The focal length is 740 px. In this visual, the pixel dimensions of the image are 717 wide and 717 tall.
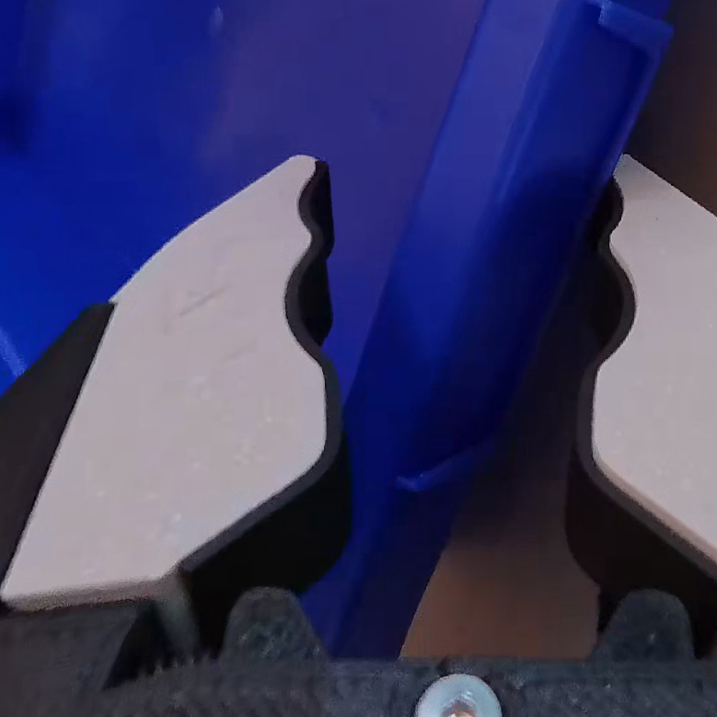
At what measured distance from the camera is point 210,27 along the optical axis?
0.724 feet

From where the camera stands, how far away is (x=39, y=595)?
0.07 metres

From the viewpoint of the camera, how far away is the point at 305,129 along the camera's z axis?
0.20m

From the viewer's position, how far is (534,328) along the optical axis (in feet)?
0.41

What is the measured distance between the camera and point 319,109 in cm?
19.0

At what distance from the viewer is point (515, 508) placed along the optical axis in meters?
0.17

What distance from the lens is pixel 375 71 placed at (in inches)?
6.81

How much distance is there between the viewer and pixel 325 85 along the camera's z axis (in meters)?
0.19

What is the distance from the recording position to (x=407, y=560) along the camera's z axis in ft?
0.46
